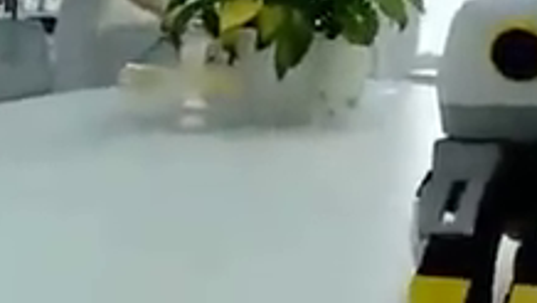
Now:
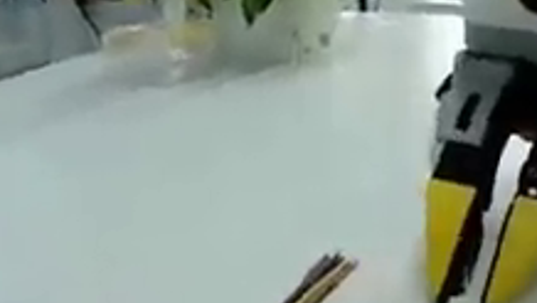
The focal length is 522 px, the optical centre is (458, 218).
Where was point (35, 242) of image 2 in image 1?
[78, 286]
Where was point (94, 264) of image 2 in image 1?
out of view
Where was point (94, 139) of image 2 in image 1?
[122, 178]
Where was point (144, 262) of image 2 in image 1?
out of view
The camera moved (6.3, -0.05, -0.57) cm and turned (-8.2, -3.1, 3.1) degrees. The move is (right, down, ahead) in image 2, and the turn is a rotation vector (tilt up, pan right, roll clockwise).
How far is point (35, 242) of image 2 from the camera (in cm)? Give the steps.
In image 1: (78, 286)
Lens distortion: too large to triangulate
Depth by eye ≈ 21.3 cm
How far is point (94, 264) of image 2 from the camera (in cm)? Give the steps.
In image 1: out of view, so can't triangulate
Depth by eye ≈ 20.2 cm
